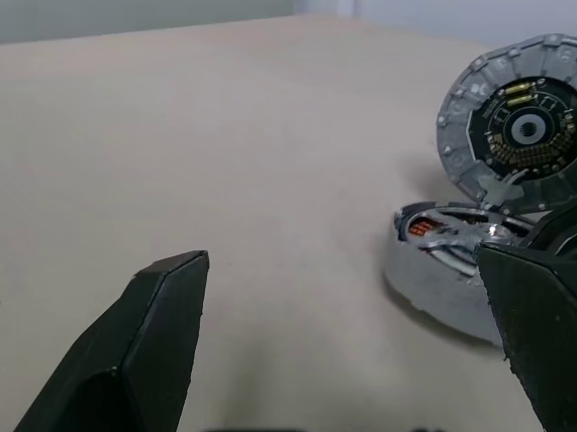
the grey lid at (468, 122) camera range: 0.19 meters
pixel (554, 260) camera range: 0.08 meters
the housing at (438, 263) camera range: 0.16 meters
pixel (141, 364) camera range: 0.06 meters
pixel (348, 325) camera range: 0.17 meters
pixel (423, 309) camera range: 0.17 meters
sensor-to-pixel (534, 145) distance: 0.18 meters
